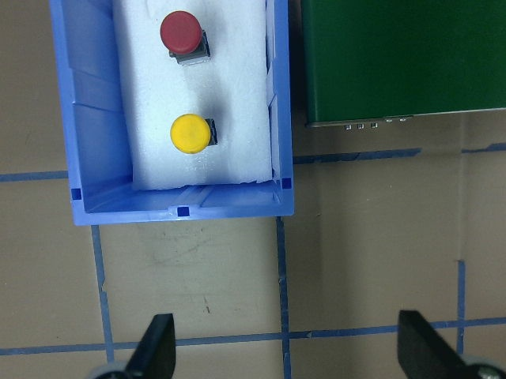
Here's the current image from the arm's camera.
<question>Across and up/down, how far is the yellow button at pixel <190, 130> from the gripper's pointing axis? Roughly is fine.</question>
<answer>Aligning the claw with the yellow button at pixel <190, 130> in the end effector's frame takes 0.07 meters to the left and 0.09 meters up.</answer>
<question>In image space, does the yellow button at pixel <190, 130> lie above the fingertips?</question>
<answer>Yes.</answer>
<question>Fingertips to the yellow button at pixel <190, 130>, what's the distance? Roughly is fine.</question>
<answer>The fingertips are 0.24 meters from the yellow button at pixel <190, 130>.</answer>
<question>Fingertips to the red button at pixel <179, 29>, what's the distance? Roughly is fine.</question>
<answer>The fingertips are 0.30 meters from the red button at pixel <179, 29>.</answer>
